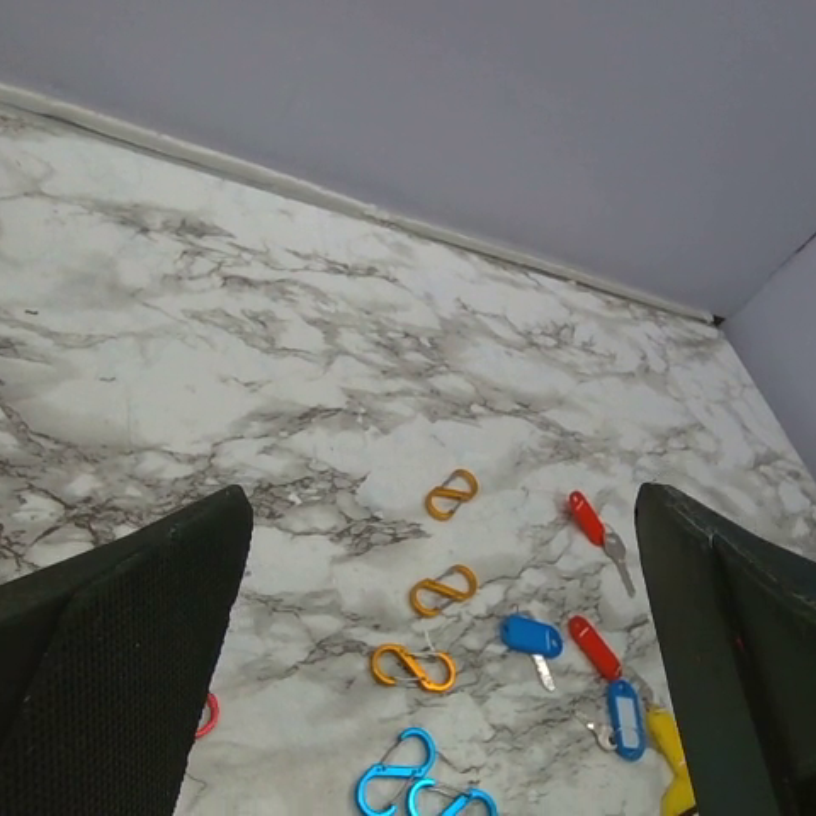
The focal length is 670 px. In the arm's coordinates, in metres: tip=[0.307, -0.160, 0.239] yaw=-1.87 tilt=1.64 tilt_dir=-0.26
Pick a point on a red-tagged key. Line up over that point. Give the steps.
Red-tagged key: pixel (583, 636)
Where the gripper would land: (200, 776)
Error right in the picture ≈ 0.221 m
Error up in the picture ≈ 0.117 m
Picture right, in the arm's axes = (cos(yaw), sin(yaw)) = (cos(-1.87), sin(-1.87)) = (-0.295, -0.956)
Picture up, in the arm's axes = (-sin(yaw), cos(yaw)) = (0.956, -0.295)
Move = error right · picture right + error up · picture up = 0.221 · (-0.295, -0.956) + 0.117 · (0.956, -0.295) = (0.047, -0.246) m
Target = tip + move = (0.307, -0.160) + (0.047, -0.246) = (0.354, -0.406) m
Length of the move = √(0.047² + (-0.246)²) = 0.250 m
Lined up to begin with (within 0.02 m)? 0.250 ≥ 0.02, so no
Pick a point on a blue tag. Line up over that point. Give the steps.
Blue tag: pixel (527, 636)
Where the gripper would land: (200, 776)
Error right in the picture ≈ 0.174 m
Error up in the picture ≈ 0.106 m
Picture right, in the arm's axes = (cos(yaw), sin(yaw)) = (cos(-1.87), sin(-1.87)) = (-0.295, -0.956)
Picture up, in the arm's axes = (-sin(yaw), cos(yaw)) = (0.956, -0.295)
Move = error right · picture right + error up · picture up = 0.174 · (-0.295, -0.956) + 0.106 · (0.956, -0.295) = (0.050, -0.198) m
Target = tip + move = (0.307, -0.160) + (0.050, -0.198) = (0.357, -0.358) m
Length of the move = √(0.050² + (-0.198)²) = 0.204 m
Lined up to begin with (within 0.02 m)? 0.204 ≥ 0.02, so no
